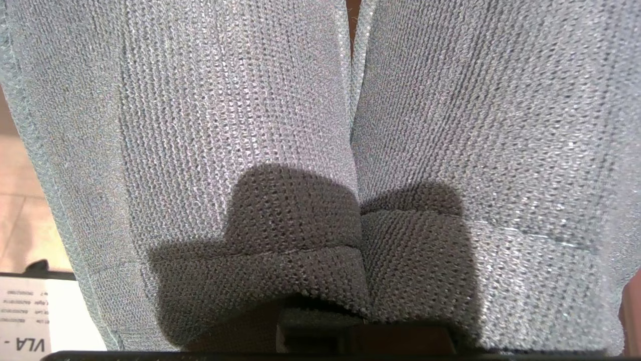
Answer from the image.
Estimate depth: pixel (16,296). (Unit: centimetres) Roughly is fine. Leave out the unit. 36
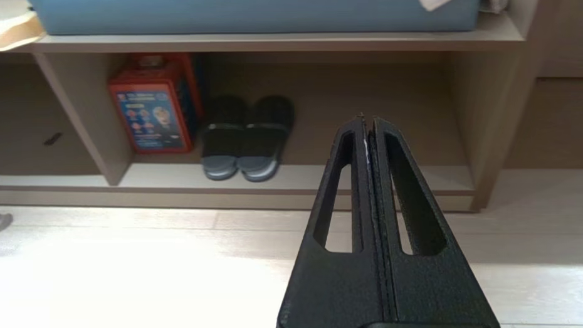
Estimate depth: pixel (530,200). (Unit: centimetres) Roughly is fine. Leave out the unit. 89
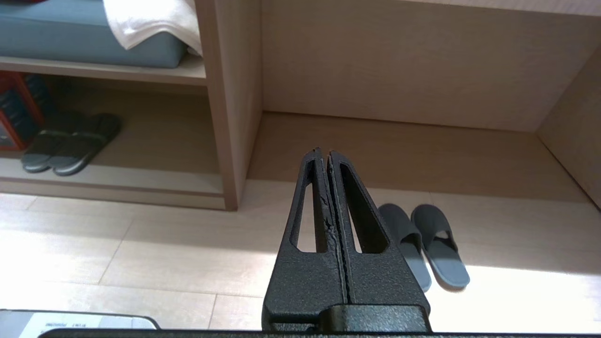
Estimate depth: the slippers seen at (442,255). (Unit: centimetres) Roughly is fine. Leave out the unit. 81
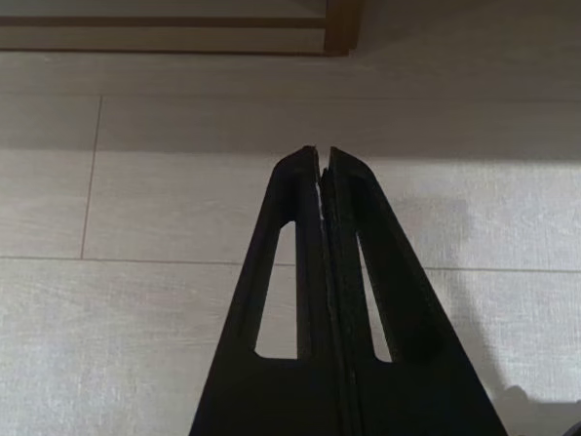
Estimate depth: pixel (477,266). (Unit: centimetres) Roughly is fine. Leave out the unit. 68
